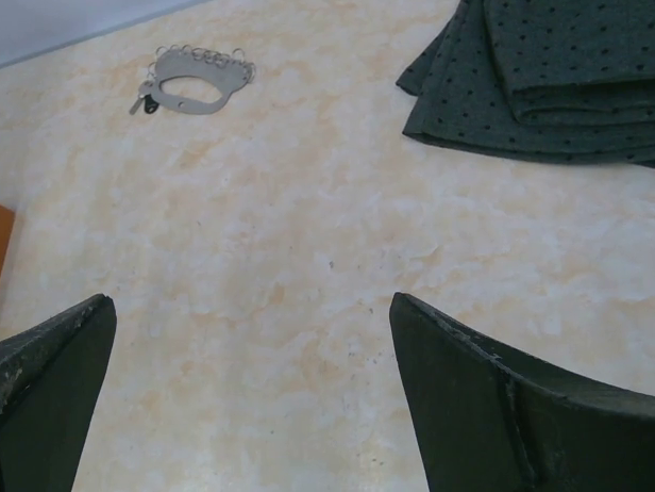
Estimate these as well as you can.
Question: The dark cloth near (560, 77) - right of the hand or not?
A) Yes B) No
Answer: A)

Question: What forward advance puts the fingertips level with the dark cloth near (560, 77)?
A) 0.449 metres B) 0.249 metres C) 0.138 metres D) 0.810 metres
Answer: B)

